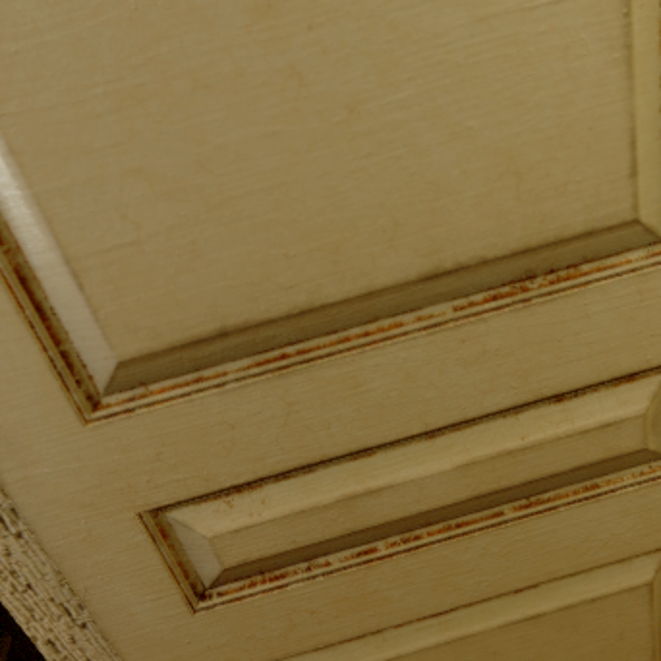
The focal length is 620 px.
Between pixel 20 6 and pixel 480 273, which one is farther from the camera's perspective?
pixel 480 273

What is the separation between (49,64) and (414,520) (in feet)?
2.43

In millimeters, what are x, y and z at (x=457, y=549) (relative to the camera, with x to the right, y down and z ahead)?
(208, 357, 955)

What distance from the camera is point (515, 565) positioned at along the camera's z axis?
38.4 inches

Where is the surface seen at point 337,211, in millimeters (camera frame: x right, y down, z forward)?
(13, -136, 748)

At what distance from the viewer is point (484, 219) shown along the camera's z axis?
2.49 feet

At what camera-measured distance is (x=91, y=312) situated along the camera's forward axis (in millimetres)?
782

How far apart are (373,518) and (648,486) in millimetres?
448

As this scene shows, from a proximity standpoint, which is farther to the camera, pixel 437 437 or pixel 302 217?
pixel 437 437

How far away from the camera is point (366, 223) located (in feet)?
2.48

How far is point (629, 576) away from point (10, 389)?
1013 millimetres

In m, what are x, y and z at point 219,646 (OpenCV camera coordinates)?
(-0.18, 0.52, 1.00)

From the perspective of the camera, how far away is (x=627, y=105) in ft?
2.35

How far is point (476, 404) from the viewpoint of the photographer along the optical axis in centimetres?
86

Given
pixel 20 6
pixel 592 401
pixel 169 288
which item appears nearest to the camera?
pixel 20 6

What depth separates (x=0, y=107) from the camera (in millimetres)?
697

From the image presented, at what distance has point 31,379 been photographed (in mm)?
810

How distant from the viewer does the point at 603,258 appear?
0.81 metres

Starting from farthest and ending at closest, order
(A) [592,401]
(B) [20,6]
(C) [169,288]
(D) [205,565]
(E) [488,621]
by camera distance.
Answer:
1. (E) [488,621]
2. (D) [205,565]
3. (A) [592,401]
4. (C) [169,288]
5. (B) [20,6]

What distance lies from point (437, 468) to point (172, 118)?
0.57 meters

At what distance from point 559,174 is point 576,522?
1.83ft

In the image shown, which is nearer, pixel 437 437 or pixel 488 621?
pixel 437 437

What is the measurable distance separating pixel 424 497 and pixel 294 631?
0.33 metres
